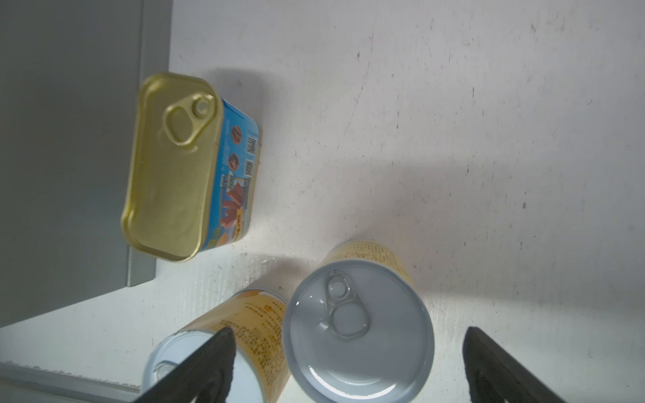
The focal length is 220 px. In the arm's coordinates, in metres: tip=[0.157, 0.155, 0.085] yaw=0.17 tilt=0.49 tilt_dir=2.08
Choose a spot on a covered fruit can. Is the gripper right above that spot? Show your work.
Covered fruit can: pixel (359, 331)
Spot straight below the gripper: (350, 325)
Offset right in the image ≈ 0.005 m
Offset up in the image ≈ -0.002 m
Image right, in the arm's axes = (cos(yaw), sin(yaw)) = (cos(0.17), sin(0.17)) = (0.986, 0.169)
Image up, in the arm's axes = (-sin(yaw), cos(yaw)) = (-0.169, 0.986)
Move = offset right × image right + offset up × image up = 0.005 × (0.986, 0.169) + (-0.002) × (-0.169, 0.986) = (0.005, -0.001) m
New position = tip + move = (0.157, 0.155) + (0.005, -0.001) = (0.162, 0.154) m
Length of the move = √(0.005² + (-0.001)²) = 0.005 m
Lined up (within 0.02 m)? 0.005 < 0.02, so yes
